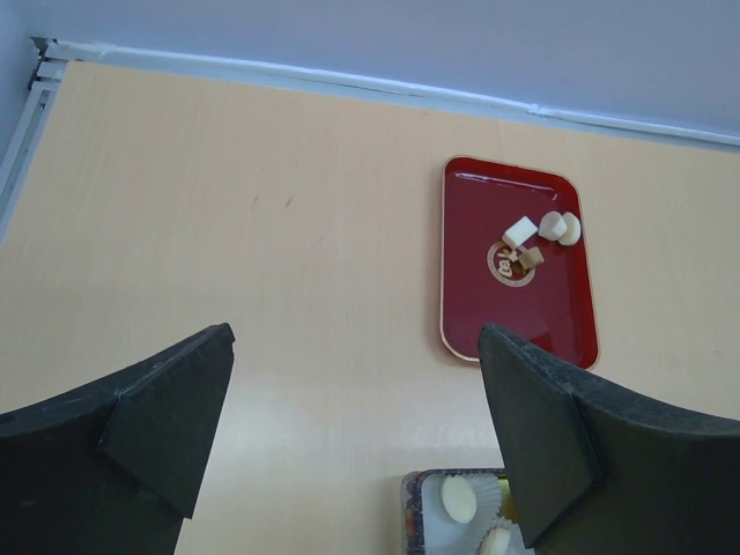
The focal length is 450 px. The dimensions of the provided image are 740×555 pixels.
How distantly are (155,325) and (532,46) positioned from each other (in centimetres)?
51.8

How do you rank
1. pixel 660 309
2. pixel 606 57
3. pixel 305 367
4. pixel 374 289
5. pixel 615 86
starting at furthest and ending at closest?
pixel 615 86 → pixel 606 57 → pixel 660 309 → pixel 374 289 → pixel 305 367

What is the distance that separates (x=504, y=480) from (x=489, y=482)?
1.4 cm

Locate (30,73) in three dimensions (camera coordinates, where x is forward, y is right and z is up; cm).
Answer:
(50.0, -38.2, 23.5)

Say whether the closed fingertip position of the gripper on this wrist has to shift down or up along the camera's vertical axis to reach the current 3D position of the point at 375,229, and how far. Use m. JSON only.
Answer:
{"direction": "up", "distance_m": 0.074}

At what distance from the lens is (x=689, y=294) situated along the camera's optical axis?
52.1cm

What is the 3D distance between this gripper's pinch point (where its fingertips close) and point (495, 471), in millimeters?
269

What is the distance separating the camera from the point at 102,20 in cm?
50.1

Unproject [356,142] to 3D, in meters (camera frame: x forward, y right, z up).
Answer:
(0.520, -0.019, 0.162)

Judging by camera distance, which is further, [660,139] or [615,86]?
[660,139]

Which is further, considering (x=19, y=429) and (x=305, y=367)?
(x=305, y=367)

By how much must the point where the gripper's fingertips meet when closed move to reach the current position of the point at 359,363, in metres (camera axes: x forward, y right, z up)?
(0.269, -0.007, -0.057)

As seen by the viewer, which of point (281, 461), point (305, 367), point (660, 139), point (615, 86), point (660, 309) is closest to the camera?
point (281, 461)

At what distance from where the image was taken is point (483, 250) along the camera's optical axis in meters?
0.492

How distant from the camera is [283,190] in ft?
1.565

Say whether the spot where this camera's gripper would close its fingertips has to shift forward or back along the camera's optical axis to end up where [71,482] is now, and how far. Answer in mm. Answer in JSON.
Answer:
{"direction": "back", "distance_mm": 79}

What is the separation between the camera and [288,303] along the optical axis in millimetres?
429

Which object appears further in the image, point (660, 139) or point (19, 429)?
point (660, 139)

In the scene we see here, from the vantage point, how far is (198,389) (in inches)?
4.79

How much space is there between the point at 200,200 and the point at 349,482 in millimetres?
304

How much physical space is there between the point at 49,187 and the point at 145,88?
153 mm

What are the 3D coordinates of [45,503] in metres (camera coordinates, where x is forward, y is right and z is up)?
(0.066, -0.048, -0.032)

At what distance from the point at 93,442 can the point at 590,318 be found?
18.86 inches

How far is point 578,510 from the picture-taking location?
3.19 inches

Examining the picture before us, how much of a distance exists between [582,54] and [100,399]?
0.631 metres

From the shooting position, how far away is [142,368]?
0.103 meters

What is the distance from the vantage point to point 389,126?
0.540m
